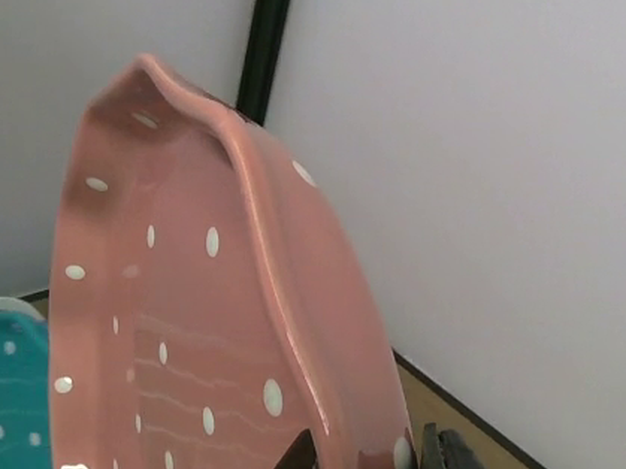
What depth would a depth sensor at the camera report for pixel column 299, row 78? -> 670 mm
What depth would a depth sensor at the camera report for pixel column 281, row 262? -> 82 mm
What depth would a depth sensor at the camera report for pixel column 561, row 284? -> 502 mm
